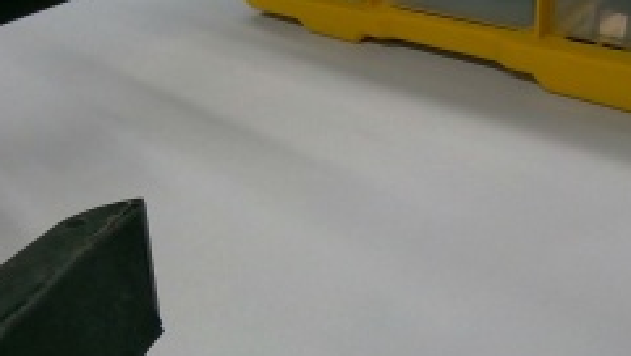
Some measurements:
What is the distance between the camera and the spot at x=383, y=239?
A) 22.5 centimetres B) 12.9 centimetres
A) 22.5 centimetres
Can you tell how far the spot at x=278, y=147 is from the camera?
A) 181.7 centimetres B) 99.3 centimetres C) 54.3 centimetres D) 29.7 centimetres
D) 29.7 centimetres
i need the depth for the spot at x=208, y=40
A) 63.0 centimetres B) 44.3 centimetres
B) 44.3 centimetres
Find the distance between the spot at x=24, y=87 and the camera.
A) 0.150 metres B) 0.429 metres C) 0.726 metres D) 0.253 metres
B) 0.429 metres
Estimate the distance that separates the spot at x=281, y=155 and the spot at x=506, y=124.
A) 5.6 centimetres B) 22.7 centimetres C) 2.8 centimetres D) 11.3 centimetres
D) 11.3 centimetres
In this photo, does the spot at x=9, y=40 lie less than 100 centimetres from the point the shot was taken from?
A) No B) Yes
B) Yes
